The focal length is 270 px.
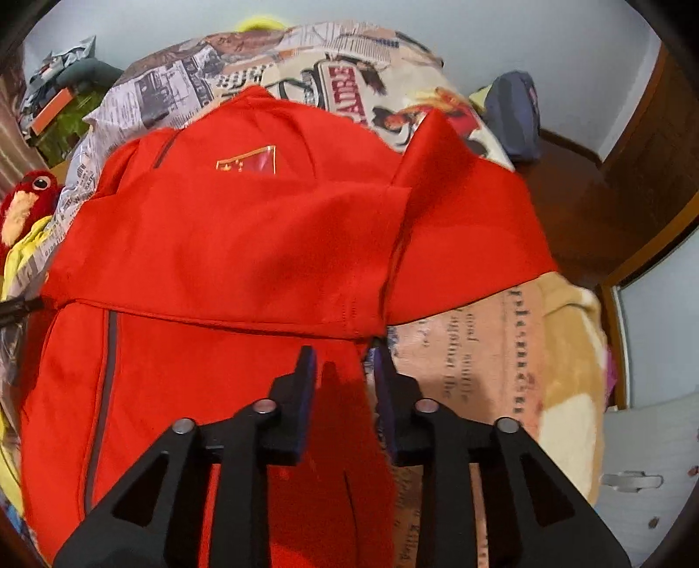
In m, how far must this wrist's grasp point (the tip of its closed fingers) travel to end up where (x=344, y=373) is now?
0.024

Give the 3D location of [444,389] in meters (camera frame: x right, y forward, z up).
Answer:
(0.061, 0.142, -0.060)

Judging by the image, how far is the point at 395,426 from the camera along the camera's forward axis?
72 millimetres

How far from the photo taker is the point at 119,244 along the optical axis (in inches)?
6.94

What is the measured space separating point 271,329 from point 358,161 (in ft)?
0.513

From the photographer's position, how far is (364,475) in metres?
0.123

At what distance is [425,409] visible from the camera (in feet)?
0.241

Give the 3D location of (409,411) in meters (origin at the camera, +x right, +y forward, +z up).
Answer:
(0.022, 0.077, -0.039)

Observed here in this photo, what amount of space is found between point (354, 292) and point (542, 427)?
0.495 feet

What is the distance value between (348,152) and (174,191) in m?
0.157

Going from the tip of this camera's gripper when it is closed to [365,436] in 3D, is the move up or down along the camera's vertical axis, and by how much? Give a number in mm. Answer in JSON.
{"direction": "down", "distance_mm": 47}

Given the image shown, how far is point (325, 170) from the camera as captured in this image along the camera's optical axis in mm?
200

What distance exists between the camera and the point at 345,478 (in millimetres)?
122

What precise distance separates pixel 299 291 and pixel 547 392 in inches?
6.80

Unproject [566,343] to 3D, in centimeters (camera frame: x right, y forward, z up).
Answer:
(16.6, 14.2, -4.1)

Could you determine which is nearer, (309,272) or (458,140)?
(309,272)

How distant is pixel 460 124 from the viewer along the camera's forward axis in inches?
11.18

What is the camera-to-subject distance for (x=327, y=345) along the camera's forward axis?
15.6cm

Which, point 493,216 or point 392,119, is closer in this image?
point 493,216

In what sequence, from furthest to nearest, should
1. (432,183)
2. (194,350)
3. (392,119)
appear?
(392,119) > (432,183) > (194,350)

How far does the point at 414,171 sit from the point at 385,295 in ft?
0.306

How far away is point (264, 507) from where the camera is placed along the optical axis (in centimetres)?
4.6

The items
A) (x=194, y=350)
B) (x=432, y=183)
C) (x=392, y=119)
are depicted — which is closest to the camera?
(x=194, y=350)

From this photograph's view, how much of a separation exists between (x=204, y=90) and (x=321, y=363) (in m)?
0.512

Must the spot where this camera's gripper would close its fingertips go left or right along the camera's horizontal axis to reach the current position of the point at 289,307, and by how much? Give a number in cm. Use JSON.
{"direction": "left", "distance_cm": 3.2}

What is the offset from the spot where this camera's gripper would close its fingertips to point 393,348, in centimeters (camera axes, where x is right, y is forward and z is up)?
(3.1, 3.1, -0.1)

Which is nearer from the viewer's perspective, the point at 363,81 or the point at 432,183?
the point at 432,183
